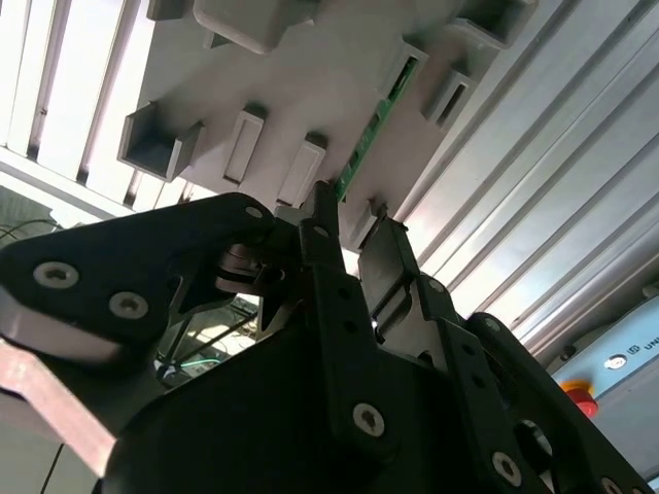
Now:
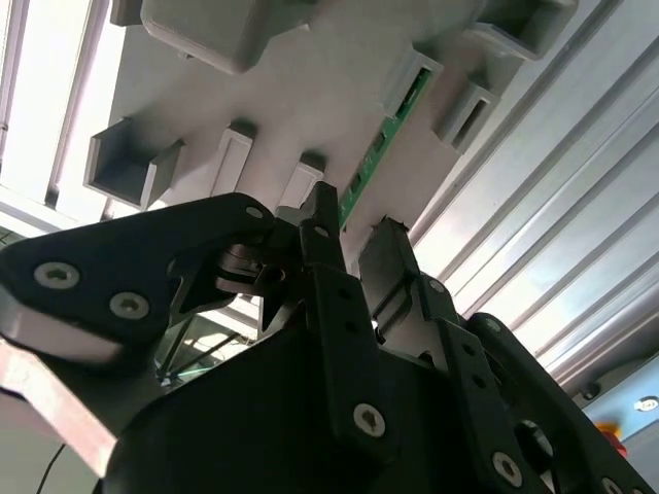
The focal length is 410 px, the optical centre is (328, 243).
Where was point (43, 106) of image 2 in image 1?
[79, 92]
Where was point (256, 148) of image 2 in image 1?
[267, 129]
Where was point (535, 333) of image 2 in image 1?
[517, 300]
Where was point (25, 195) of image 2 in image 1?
[58, 172]
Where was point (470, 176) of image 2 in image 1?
[454, 154]
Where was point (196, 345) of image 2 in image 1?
[199, 336]
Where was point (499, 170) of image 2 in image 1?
[481, 148]
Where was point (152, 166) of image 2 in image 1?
[178, 142]
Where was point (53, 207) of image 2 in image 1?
[83, 184]
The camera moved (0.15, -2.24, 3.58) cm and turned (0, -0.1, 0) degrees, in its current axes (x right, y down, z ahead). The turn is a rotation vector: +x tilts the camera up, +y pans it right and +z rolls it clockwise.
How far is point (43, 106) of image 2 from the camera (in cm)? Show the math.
Match in image 1: (79, 92)
Lens distortion: small
With the camera's turn undone = (79, 92) rotated by (0, 0.1, 0) degrees = (80, 92)
Parallax in x = 80 - 43 = 37 px
Pixels from centre = 80 - 328 = -248 px
Depth = (focal length × move right - pixels from centre × move ahead) / parallax = (410 × 0.15 - (-248) × 3.58) / 37 = (61.5 - (-887.84)) / 37 = 949.34 / 37 = 25.7 cm
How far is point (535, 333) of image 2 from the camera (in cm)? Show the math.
Match in image 1: (517, 300)
Lens distortion: small
With the camera's turn undone = (517, 300) rotated by (0, 0.1, 0) degrees = (518, 300)
Parallax in y = 300 - 333 = -33 px
Pixels from centre = 300 - 243 = 57 px
Depth = (focal length × move down - pixels from centre × move ahead) / parallax = (410 × (-2.24) - 57 × 3.58) / (-33) = (-918.4 - 204.06) / (-33) = -1122.46 / (-33) = 34.0 cm
